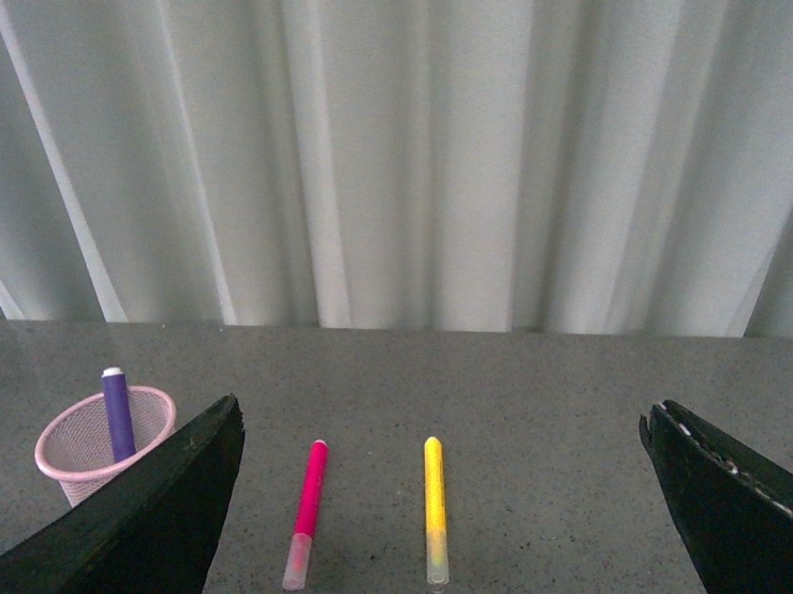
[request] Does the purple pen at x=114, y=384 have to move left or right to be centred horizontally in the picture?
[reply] right
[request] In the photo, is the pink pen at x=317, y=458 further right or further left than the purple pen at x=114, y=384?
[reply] right
